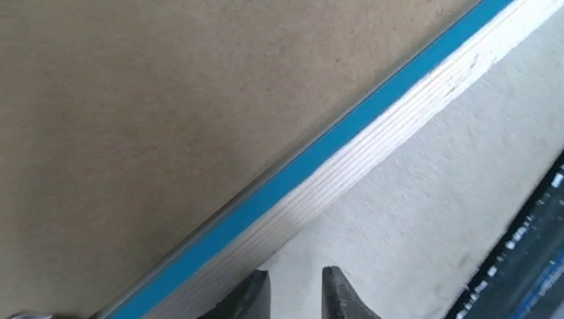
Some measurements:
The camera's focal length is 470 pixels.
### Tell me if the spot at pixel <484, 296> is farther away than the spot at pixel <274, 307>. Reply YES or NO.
YES

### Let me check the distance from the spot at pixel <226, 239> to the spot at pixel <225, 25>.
About 6.1cm

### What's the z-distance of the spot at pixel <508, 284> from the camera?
About 25.4cm

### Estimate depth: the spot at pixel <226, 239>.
About 13.7cm

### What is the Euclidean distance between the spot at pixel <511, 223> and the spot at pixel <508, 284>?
About 4.9cm

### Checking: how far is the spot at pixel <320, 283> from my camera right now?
About 17.7cm

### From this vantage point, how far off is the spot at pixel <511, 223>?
About 22.8cm

